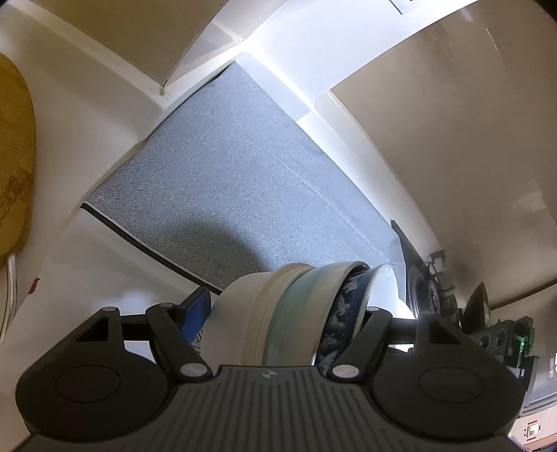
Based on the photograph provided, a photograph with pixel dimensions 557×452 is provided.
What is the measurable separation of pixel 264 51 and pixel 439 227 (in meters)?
0.733

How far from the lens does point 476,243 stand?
72.6cm

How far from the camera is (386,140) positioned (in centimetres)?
54.3

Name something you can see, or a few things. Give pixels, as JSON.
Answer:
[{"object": "pale-green-banded bowl", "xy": [299, 313]}]

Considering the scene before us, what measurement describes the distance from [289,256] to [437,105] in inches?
19.28

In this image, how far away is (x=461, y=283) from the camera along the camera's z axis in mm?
878

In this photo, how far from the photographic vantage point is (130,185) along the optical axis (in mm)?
179

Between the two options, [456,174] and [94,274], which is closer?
[94,274]

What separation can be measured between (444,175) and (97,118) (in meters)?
0.733

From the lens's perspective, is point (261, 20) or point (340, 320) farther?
point (261, 20)

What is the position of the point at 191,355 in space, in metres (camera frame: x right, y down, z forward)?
(-0.023, 0.035, 0.068)

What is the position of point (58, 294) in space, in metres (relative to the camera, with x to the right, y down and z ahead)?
(-0.130, 0.037, 0.118)

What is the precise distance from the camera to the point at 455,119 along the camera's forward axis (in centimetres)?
43.9

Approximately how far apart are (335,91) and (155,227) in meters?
0.478

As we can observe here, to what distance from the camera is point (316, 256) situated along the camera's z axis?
0.321 meters

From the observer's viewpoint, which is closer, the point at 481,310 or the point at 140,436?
the point at 140,436

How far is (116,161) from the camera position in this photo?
18.0cm

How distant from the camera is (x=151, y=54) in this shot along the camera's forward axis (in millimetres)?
157
